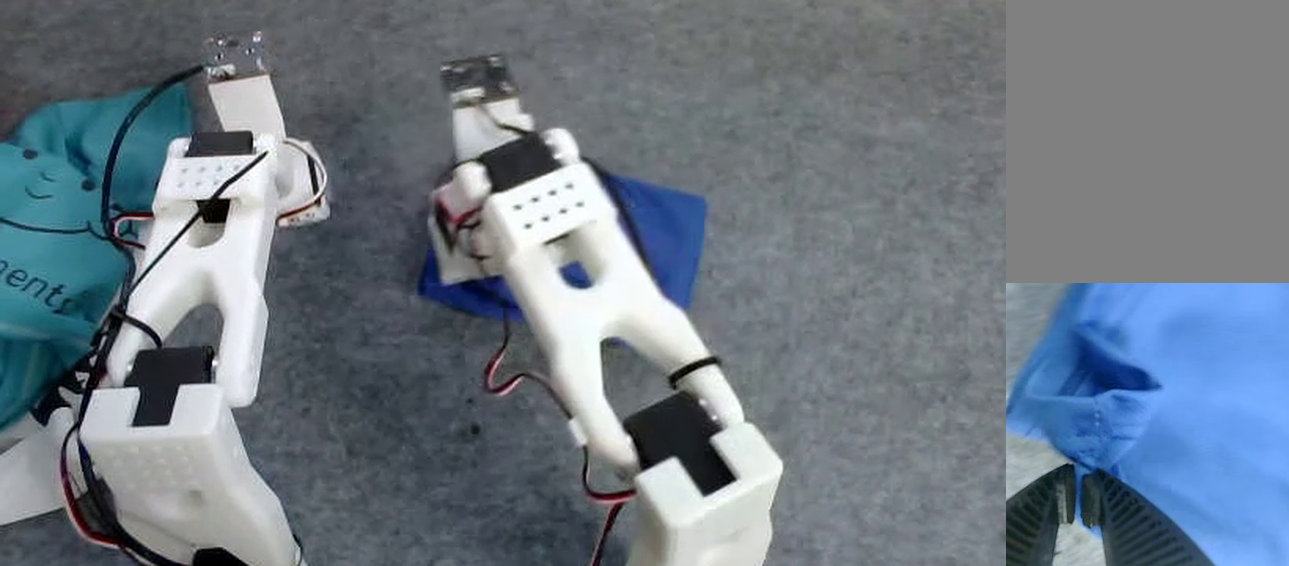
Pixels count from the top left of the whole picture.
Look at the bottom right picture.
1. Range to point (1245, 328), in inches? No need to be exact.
Estimated at 6 in.
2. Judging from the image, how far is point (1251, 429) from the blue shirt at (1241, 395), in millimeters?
That's roughly 16 mm.
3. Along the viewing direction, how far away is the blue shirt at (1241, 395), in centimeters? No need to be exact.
Approximately 16 cm.
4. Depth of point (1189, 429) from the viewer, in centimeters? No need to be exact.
Estimated at 16 cm.
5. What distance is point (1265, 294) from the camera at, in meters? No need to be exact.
The depth is 0.15 m.
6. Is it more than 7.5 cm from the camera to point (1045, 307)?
Yes
